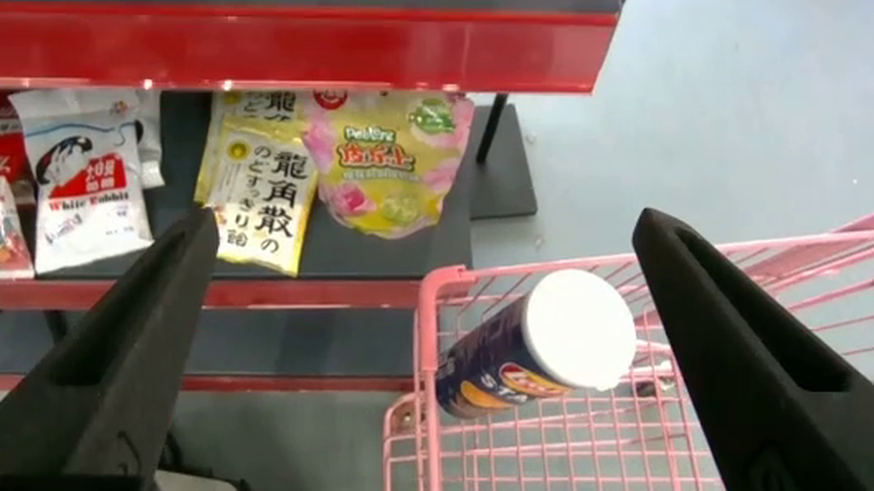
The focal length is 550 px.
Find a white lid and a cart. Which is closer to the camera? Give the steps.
White lid: pixel (579, 331), depth: about 30.5 cm
Cart: pixel (590, 460), depth: about 102.3 cm
Compare the depths: 30.5 < 102.3
Closer: white lid
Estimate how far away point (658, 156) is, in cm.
130.0
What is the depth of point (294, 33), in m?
0.25
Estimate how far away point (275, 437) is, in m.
1.05
